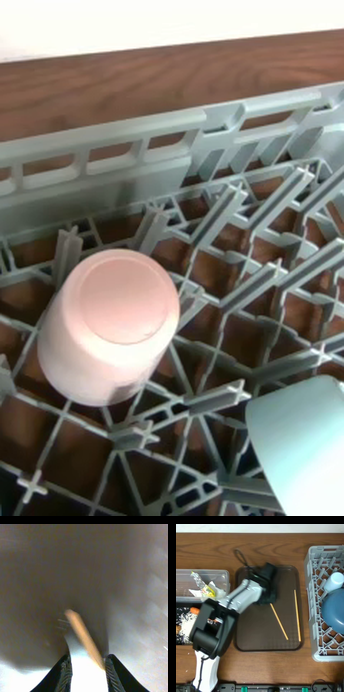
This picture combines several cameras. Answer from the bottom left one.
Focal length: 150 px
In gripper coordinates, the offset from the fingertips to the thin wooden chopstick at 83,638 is 0.2 cm to the left, 1.4 cm up and 0.6 cm forward.
